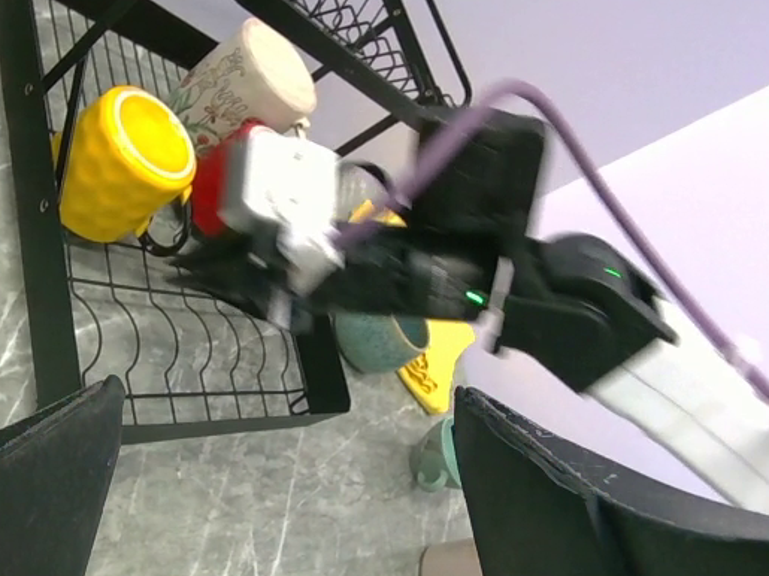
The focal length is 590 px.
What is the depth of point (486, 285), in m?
0.323
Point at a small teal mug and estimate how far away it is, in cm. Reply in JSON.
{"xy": [377, 345], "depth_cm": 67.0}
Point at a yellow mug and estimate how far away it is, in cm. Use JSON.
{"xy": [130, 163], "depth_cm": 38.5}
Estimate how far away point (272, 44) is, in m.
0.546
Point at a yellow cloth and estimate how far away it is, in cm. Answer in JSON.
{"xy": [426, 376], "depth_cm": 80.5}
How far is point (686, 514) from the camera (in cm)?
7.0
